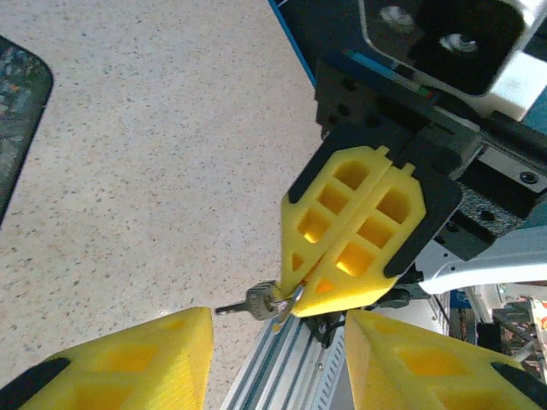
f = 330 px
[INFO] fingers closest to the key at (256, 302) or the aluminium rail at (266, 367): the key
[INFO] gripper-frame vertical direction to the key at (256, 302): down
